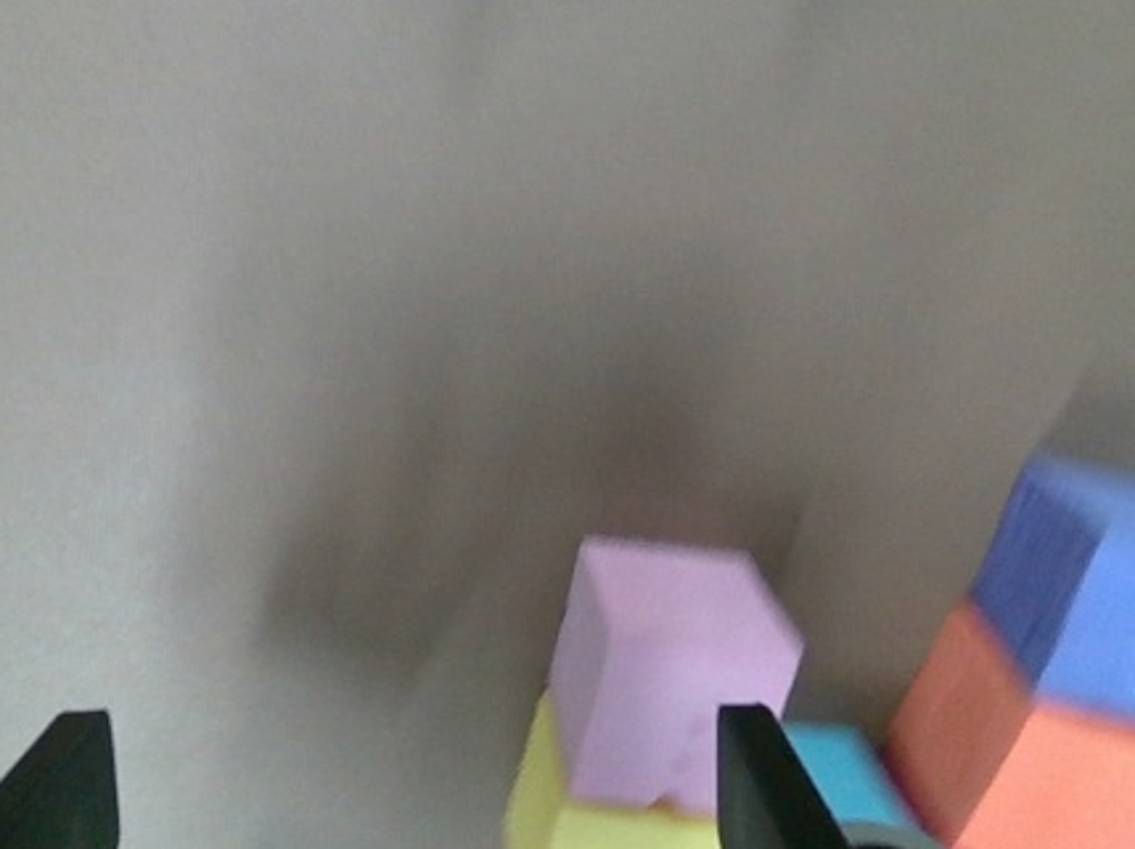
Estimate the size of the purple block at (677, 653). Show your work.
Real span ≈ 8.2 cm
Edge pixels: (663, 799), (688, 548)
Span in pixels = √((688 − 663)² + (799 − 548)²) = 252 px
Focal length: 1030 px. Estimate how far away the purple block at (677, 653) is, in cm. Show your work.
Depth = focal length × real span / span in pixels = 1030 × 8.2 / 252 = 33.5 cm
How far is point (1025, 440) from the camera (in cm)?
35.5
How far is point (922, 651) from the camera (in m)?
0.380
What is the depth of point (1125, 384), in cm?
35.1
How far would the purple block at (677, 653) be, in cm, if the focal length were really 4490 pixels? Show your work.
Depth = focal length × real span / span in pixels = 4490 × 8.2 / 252 = 146.1 cm
